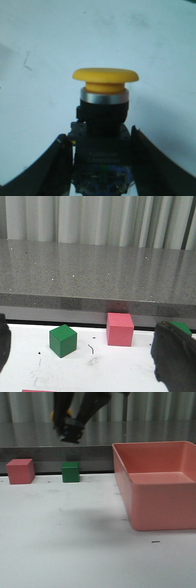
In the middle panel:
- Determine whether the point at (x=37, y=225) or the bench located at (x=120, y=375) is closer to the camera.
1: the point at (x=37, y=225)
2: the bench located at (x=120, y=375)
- 2: the bench located at (x=120, y=375)
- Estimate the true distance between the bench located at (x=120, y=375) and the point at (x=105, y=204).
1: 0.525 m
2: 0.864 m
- 2: 0.864 m
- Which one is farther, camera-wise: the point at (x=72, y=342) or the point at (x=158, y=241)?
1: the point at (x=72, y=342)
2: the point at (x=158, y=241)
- 2: the point at (x=158, y=241)
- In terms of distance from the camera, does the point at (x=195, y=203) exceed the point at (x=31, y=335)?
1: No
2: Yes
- 2: Yes
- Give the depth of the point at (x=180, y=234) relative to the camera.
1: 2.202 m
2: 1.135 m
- 2: 1.135 m
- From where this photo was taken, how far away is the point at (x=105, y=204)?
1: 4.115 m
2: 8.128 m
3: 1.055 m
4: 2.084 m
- 3: 1.055 m
